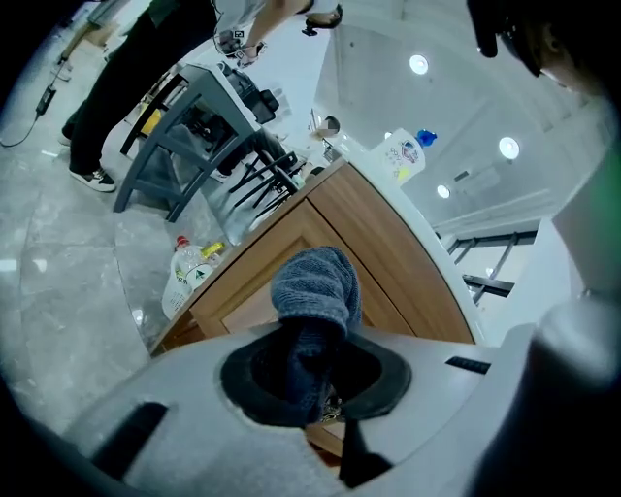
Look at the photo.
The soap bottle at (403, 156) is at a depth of 20.9 cm.
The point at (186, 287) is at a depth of 35.9 cm.
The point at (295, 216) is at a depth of 18.5 cm.
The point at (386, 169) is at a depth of 21.5 cm.
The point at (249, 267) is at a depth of 19.3 cm.
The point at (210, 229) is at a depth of 66.9 cm.
